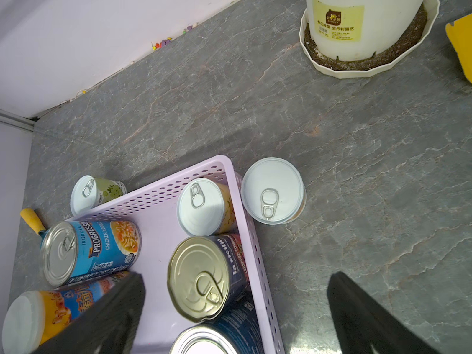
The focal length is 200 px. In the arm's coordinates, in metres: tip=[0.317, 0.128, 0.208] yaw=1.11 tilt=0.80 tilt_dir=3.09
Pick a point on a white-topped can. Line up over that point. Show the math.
White-topped can: pixel (272, 189)
Going straight down, the gripper lands at: (289, 249)
Gap right in the image ≈ -0.008 m
Gap up in the image ≈ 0.068 m
Image right, in the arm's axes = (cos(yaw), sin(yaw)) = (cos(1.11), sin(1.11)) = (0.445, 0.896)
Image up, in the arm's axes = (-sin(yaw), cos(yaw)) = (-0.896, 0.445)
Move = gap right × image right + gap up × image up = -0.008 × (0.445, 0.896) + 0.068 × (-0.896, 0.445) = (-0.064, 0.023) m
Goal = tip + move = (0.317, 0.128) + (-0.064, 0.023) = (0.253, 0.151) m
Length of the move = √((-0.064)² + 0.023²) = 0.068 m
Lined up before moving (within 0.02 m)? 0.068 ≥ 0.02, so no
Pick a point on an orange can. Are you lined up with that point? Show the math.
Orange can: pixel (50, 310)
Going straight down, the gripper lands at: (289, 249)
Gap right in the image ≈ -0.273 m
Gap up in the image ≈ -0.066 m
Image right, in the arm's axes = (cos(yaw), sin(yaw)) = (cos(1.11), sin(1.11)) = (0.445, 0.896)
Image up, in the arm's axes = (-sin(yaw), cos(yaw)) = (-0.896, 0.445)
Move = gap right × image right + gap up × image up = -0.273 × (0.445, 0.896) + (-0.066) × (-0.896, 0.445) = (-0.062, -0.274) m
Goal = tip + move = (0.317, 0.128) + (-0.062, -0.274) = (0.255, -0.146) m
Length of the move = √((-0.062)² + (-0.274)²) = 0.281 m
Lined up (within 0.02 m)? 0.281 ≥ 0.02, so no
